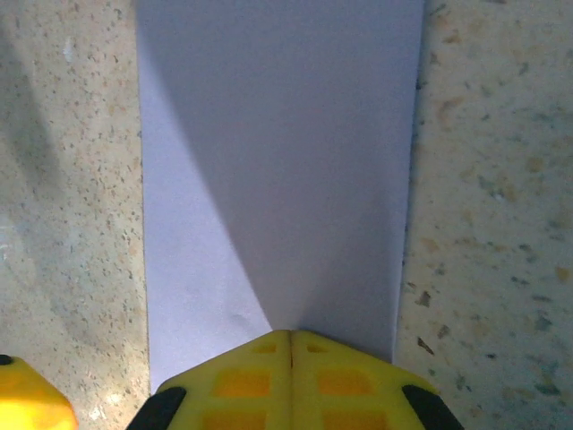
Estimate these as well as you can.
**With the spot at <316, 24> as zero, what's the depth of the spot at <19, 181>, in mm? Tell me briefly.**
Close to 142 mm.

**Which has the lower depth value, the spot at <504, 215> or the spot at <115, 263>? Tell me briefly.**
The spot at <504, 215> is closest.

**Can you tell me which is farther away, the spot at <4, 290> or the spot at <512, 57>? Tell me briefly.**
The spot at <4, 290> is further away.

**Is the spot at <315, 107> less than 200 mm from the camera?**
yep

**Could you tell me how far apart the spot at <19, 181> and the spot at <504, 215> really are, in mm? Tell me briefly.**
That's roughly 262 mm.

